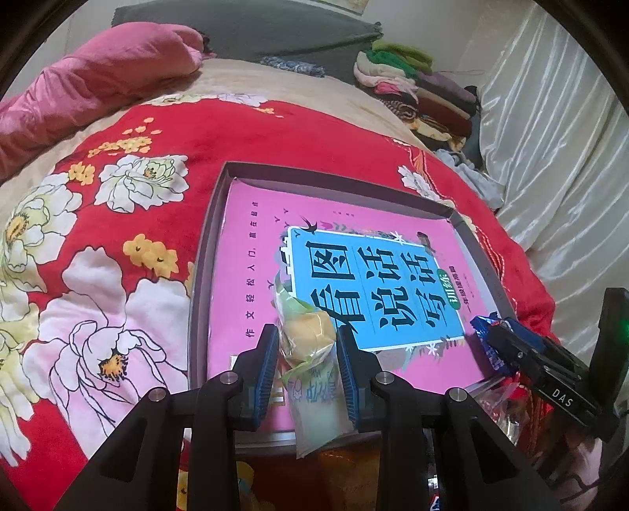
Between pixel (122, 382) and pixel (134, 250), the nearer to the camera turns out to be pixel (122, 382).
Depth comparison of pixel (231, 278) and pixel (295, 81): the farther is pixel (295, 81).
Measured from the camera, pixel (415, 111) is 123.3 centimeters away.
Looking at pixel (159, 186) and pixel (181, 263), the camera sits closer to pixel (181, 263).
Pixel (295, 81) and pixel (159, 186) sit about 100.2 centimeters from each other.
